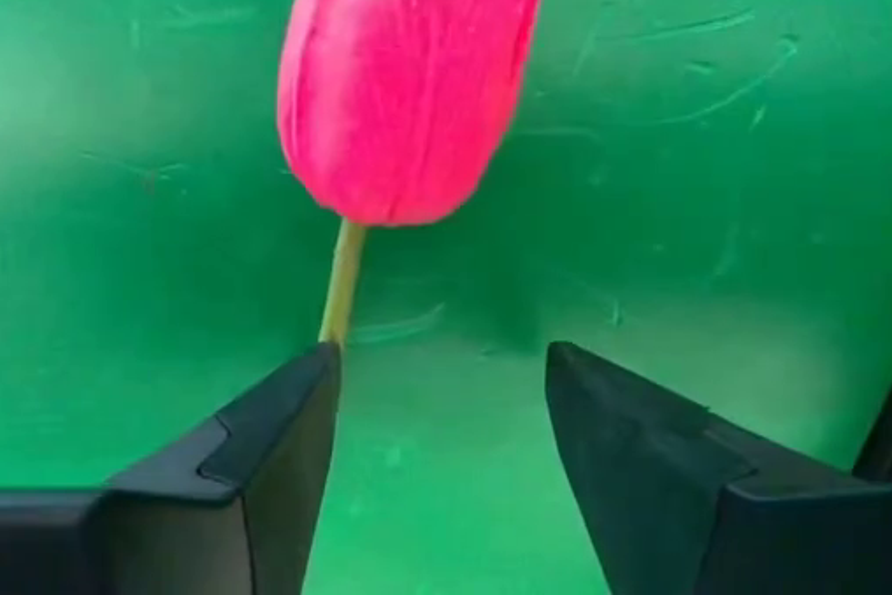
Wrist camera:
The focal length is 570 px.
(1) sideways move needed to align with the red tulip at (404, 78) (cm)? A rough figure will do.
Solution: That's 1 cm to the left.
